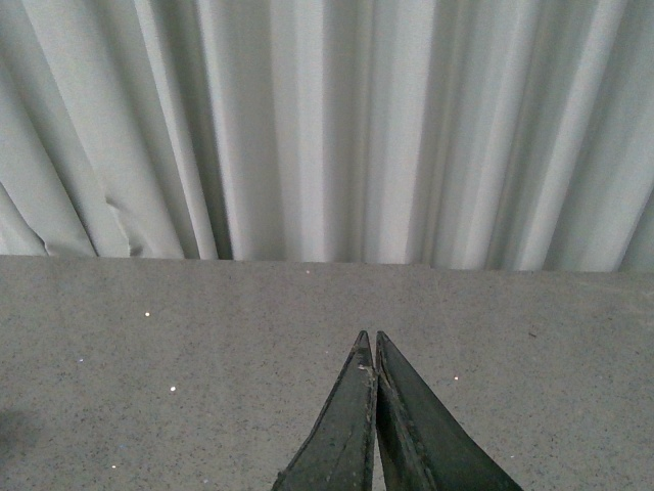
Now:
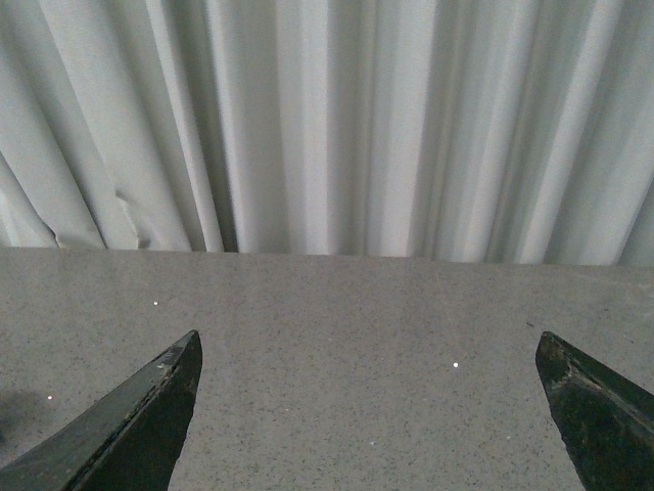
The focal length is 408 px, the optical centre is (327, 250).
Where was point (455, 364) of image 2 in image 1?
[456, 378]
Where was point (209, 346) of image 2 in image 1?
[202, 359]
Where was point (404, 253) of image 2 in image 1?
[402, 259]
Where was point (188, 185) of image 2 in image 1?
[181, 191]
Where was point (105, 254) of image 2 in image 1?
[96, 262]
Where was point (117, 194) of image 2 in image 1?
[107, 201]
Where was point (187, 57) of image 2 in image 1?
[178, 60]
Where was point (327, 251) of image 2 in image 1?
[324, 258]
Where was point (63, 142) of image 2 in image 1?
[51, 148]
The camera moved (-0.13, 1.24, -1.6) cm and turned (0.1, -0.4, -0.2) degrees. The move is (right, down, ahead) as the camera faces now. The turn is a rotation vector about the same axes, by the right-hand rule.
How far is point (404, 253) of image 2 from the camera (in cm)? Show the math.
In image 1: (402, 259)
Lens distortion: small
With the camera's turn undone = (402, 259) rotated by (-0.1, 0.4, 0.2) degrees = (405, 260)
Parallax in y = 260 - 253 = 7 px, too small to triangulate
Depth by eye: about 70.4 cm
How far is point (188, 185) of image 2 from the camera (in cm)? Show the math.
In image 1: (181, 191)
Lens distortion: small
With the camera's turn undone = (181, 191) rotated by (-0.1, 0.4, 0.2) degrees = (184, 191)
Parallax in y = 191 - 185 = 6 px, too small to triangulate
Depth by eye: about 66.4 cm
